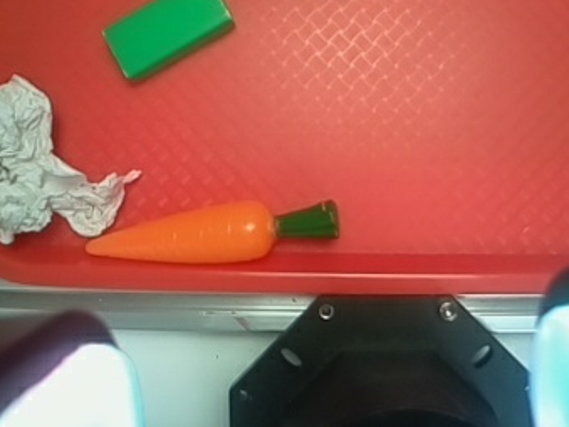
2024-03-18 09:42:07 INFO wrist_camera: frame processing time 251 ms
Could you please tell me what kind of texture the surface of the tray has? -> A raised, woven-like crosshatch pattern
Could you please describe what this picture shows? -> The picture shows a toy carrot, a green block and a crumpled piece of pale paper or tissue on a red tray, with a dark mechanical part below it.
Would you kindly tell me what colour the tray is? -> The tray is red.
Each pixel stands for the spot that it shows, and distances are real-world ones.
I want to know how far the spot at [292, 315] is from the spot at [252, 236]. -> 4.9cm
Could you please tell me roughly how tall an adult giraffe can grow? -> An adult giraffe can grow to roughly 5 metres tall or a little more.
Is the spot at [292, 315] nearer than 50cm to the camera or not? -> yes
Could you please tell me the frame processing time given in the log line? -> The frame processing time was 251 ms.
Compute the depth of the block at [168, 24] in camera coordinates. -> 27.9cm
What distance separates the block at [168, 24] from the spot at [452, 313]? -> 20.3cm
